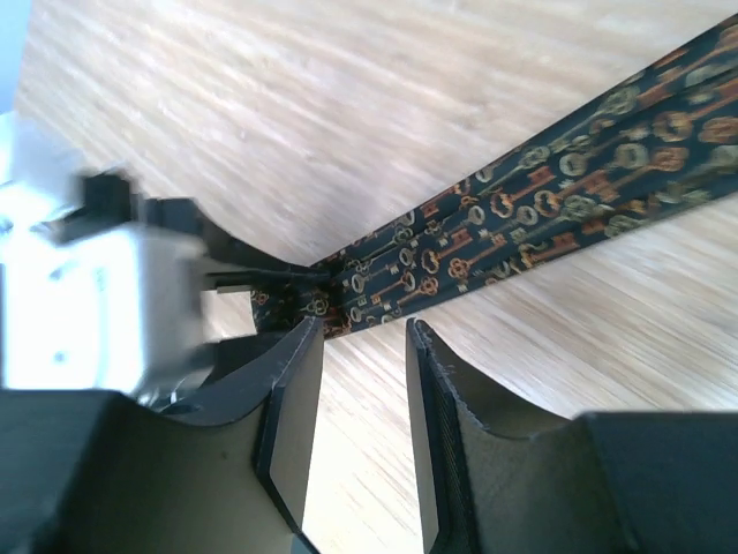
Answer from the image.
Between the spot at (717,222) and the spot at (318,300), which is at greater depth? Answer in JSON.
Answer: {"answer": "spot at (318,300)"}
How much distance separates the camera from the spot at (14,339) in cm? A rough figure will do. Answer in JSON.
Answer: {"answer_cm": 11}
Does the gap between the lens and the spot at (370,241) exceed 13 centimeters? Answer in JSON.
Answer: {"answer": true}
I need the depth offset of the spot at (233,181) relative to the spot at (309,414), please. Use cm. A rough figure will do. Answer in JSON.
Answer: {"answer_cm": 21}
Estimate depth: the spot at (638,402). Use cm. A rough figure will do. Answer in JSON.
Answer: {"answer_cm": 19}
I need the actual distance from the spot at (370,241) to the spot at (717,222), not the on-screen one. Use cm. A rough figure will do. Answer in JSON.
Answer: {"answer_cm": 16}
